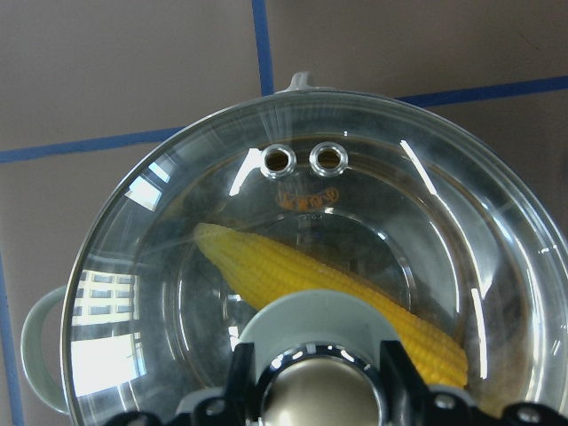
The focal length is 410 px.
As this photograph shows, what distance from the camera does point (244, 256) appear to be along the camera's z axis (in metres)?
0.242

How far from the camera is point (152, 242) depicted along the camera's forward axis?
21.4 cm

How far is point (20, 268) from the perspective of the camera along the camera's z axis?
1.111 ft

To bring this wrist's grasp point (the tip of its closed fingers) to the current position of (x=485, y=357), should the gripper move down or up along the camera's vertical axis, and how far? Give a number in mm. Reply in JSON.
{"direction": "down", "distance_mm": 23}

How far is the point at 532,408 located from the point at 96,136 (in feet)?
1.096

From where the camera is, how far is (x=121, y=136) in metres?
0.330

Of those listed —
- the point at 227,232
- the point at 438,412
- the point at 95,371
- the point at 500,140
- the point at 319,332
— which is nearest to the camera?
the point at 438,412

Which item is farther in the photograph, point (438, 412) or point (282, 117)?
point (282, 117)

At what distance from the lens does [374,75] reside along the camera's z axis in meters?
0.315

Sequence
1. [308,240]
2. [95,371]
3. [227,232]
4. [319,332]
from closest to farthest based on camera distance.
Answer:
[319,332]
[95,371]
[227,232]
[308,240]

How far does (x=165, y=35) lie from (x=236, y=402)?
11.70 inches

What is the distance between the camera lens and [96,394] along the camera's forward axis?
0.199 m

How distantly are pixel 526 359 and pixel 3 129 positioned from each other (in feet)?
1.329

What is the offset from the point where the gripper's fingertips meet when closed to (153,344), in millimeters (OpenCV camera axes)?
(-85, 14, 65)

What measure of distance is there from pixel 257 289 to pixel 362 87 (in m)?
0.178

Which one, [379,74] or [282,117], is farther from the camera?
[379,74]

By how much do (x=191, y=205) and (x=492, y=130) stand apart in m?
0.232

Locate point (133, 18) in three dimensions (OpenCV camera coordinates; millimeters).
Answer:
(-124, -153, 326)

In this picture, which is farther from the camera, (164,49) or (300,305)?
(164,49)

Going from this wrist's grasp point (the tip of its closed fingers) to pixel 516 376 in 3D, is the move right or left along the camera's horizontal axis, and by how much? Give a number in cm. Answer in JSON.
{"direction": "right", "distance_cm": 10.6}

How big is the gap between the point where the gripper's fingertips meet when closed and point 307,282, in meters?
0.078

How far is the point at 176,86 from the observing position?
32.5cm

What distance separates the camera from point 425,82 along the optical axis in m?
0.313

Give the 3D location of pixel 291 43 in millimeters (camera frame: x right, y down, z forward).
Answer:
(2, -130, 319)

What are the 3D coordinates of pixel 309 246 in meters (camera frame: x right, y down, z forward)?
(0.014, 0.025, 0.282)

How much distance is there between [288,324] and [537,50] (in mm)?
293

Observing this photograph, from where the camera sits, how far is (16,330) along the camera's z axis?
0.341 m
